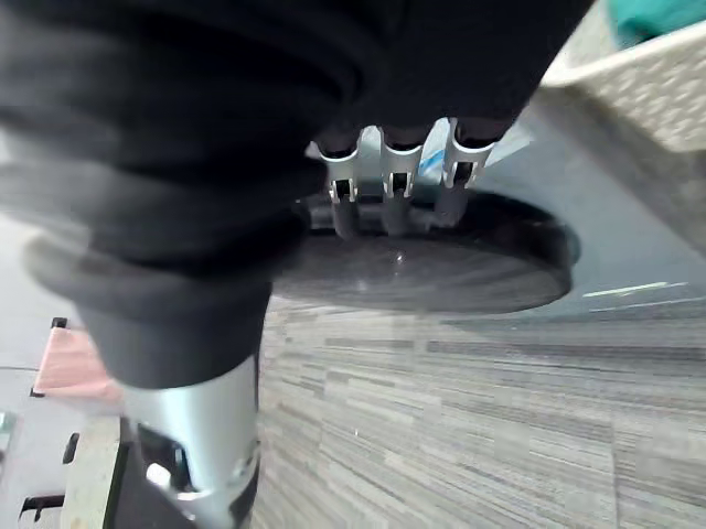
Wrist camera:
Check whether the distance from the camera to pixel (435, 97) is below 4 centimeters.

no

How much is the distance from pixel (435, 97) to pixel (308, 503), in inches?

about 56.9 inches

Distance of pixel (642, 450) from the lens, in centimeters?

about 49.7 centimeters

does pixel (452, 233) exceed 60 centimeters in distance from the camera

no

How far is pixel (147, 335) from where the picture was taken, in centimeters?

about 6.7 centimeters

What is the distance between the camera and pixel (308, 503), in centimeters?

about 125.1 centimeters

